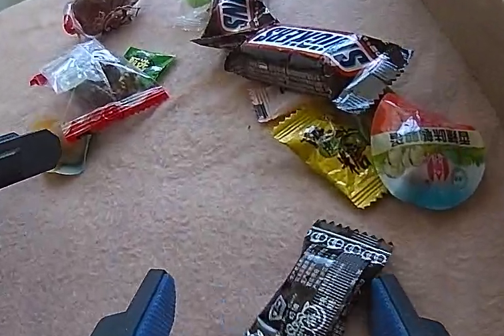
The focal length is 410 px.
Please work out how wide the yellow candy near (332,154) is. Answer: 2.3 centimetres
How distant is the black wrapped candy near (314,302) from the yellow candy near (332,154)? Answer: 5.5 centimetres
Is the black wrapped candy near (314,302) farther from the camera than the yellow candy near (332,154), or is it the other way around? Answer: the yellow candy
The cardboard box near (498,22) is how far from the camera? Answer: 10.5 centimetres
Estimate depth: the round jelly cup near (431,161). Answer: 12.5 centimetres
